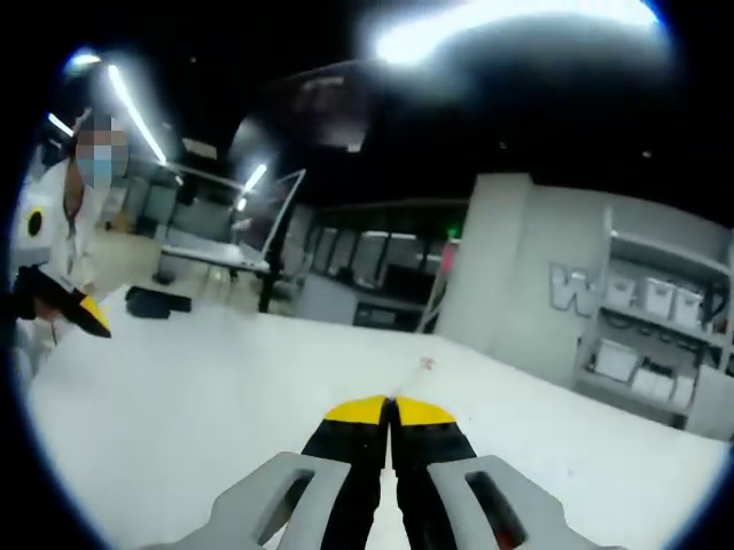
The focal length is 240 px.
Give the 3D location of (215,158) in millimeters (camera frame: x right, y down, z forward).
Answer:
(-2650, -2001, 2777)

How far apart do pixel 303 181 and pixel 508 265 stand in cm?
240.2

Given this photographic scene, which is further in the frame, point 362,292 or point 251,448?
point 362,292

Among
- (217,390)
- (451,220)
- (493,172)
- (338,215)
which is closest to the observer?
(217,390)

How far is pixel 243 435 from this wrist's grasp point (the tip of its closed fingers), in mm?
181

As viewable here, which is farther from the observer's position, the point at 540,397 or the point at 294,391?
the point at 540,397

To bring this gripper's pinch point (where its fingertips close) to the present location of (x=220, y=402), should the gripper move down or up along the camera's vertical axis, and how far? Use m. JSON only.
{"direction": "down", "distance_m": 0.078}

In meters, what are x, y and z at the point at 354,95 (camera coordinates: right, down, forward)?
(-0.068, -0.465, 0.461)

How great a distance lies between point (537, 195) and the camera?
2.39 meters

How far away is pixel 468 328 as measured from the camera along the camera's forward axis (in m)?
2.53

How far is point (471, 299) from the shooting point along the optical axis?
8.432 ft

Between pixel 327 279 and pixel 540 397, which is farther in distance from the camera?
pixel 327 279

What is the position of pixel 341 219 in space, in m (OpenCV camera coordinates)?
(-0.780, -1.238, 4.429)

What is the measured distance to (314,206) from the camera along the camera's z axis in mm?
4388

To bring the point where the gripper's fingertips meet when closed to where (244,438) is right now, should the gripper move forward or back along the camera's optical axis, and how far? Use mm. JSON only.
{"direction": "forward", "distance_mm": 46}

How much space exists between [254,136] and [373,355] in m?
0.76

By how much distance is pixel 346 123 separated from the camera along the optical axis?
46.3cm

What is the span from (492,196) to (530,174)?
0.59m

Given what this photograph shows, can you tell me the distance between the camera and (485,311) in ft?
8.01

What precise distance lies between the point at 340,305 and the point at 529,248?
2.17 meters

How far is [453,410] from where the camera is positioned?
0.38 meters

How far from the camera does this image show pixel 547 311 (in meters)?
2.13

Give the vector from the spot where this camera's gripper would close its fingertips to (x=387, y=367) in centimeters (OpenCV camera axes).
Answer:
(-0.1, 12.7, 39.1)

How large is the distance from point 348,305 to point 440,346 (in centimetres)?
149.1

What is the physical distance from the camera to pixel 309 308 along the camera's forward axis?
8.827ft

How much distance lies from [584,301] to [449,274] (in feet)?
5.35

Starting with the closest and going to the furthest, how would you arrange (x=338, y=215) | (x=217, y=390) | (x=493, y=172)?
(x=217, y=390) → (x=493, y=172) → (x=338, y=215)
